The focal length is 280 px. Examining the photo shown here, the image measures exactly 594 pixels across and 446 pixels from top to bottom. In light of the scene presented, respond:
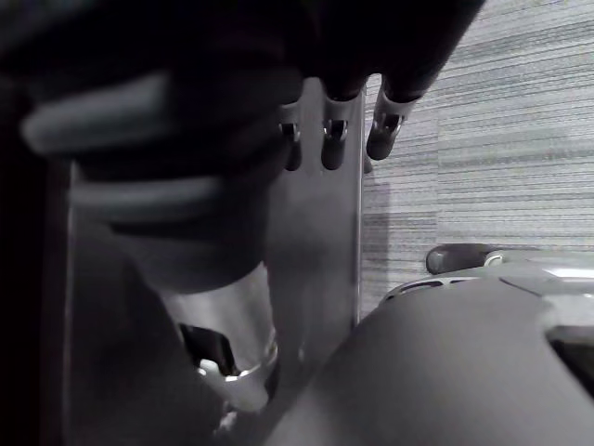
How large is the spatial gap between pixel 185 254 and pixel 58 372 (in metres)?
0.10

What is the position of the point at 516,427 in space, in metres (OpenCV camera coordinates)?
(0.089, 0.077, 0.107)

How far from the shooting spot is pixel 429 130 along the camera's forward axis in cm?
60.9

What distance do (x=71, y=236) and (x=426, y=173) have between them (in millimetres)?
640

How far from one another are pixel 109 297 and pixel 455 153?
65.9 cm

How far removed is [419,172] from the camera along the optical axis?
2.004 ft

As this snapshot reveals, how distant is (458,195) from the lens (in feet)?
1.88

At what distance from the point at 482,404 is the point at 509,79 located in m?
0.67

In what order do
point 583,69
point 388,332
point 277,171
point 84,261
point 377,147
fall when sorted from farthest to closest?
point 583,69
point 377,147
point 388,332
point 84,261
point 277,171

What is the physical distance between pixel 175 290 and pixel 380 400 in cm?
7.9

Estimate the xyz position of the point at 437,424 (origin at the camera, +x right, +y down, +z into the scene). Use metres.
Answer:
(0.058, 0.075, 0.109)

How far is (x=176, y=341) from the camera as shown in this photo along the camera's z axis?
5.04 inches

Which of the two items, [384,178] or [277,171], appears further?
[384,178]

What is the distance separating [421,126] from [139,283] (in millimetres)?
665

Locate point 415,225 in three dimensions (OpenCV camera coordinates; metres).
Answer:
(0.272, -0.015, 0.605)

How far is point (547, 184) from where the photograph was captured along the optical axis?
51.0 centimetres

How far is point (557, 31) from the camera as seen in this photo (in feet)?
1.71

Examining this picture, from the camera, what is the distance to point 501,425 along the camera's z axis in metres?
0.11

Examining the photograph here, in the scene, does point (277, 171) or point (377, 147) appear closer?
point (277, 171)

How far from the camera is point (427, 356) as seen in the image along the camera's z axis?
4.41 inches

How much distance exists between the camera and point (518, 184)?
530 millimetres

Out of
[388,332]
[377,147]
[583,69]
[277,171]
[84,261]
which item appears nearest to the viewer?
[277,171]
